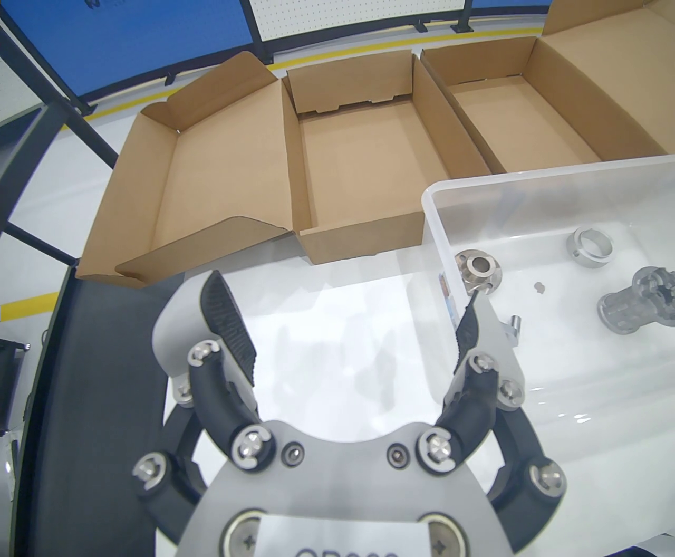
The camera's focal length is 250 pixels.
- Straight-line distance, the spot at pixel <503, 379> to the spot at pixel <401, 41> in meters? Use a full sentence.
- Measured in 3D, the distance from the spot at pixel <503, 379> to the spot at pixel <401, 41> is 1.951m.
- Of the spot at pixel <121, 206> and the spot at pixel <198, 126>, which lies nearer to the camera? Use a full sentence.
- Of the spot at pixel <121, 206> and the spot at pixel <198, 126>, nearest the camera position is the spot at pixel <121, 206>.
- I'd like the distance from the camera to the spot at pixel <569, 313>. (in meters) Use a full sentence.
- The scene depth at the spot at pixel <569, 313> is 0.252m.
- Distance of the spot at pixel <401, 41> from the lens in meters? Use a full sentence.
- The camera's distance to the spot at pixel <401, 41> comes out to 1.380m.
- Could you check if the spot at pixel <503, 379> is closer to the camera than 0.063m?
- No.
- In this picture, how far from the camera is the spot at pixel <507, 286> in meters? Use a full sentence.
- The spot at pixel <507, 286> lies at roughly 0.272m from the camera.
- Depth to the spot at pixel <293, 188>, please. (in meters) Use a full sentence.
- From where the picture was taken, the spot at pixel <293, 188> is about 0.290m away.
